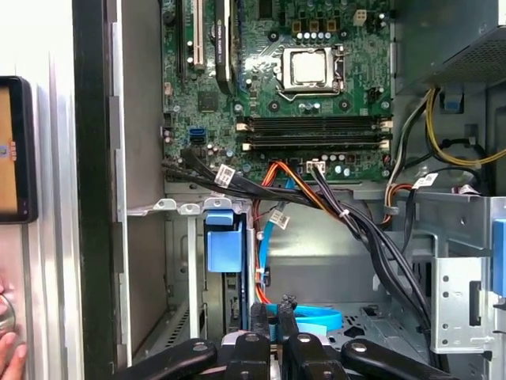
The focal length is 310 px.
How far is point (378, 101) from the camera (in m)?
0.332
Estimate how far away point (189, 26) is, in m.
0.332
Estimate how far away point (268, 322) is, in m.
0.148
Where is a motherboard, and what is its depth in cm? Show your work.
Pixel: (271, 81)
Endpoints: (164, 91), (390, 91)
Apparent span = 390 − 164 = 226 px
Real span ≈ 24.1 cm
Distance from the camera = focal length × real span / apparent span = 310 × 24.1 / 226 = 33.1 cm
